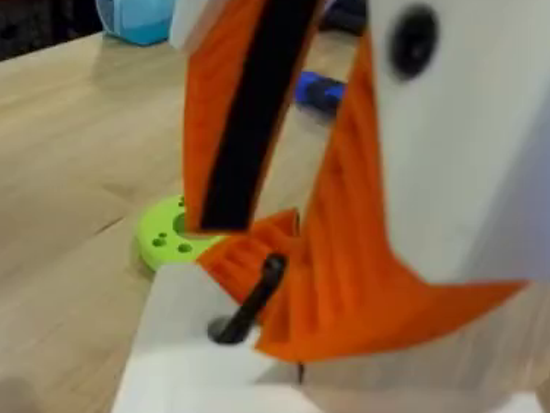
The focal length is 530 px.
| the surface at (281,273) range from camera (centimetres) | 10.9 |
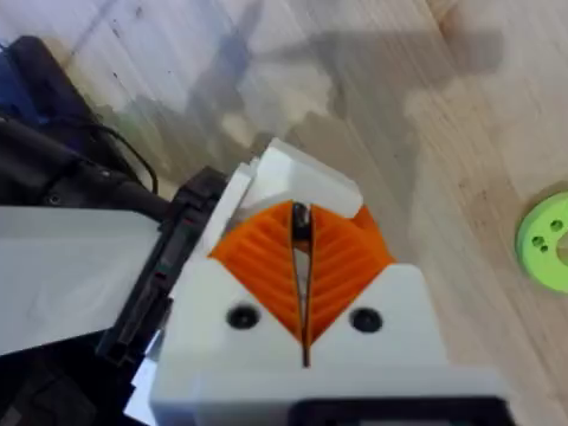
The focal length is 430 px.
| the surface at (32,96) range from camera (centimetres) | 35.8 |
